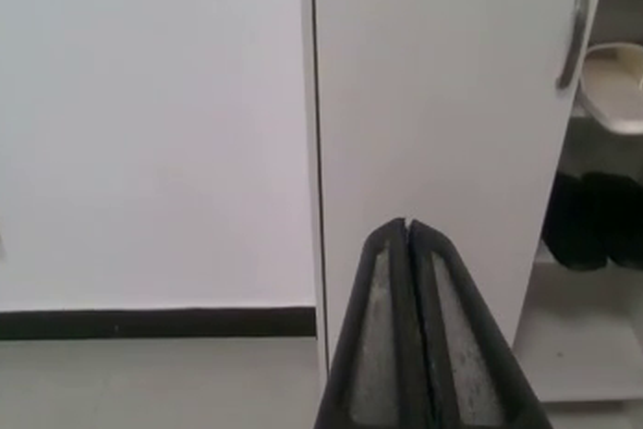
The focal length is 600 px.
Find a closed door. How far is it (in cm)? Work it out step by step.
Pixel: (444, 111)
Edge pixels: (318, 144), (562, 144)
Apparent size = 562 - 318 = 244 px
Actual size ~ 27.2 cm
Distance from the camera = focal length * actual size / apparent size = 600 * 27.2 / 244 = 66.9 cm
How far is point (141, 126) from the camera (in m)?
0.977
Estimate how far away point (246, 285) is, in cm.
120.3
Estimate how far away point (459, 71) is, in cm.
61.4
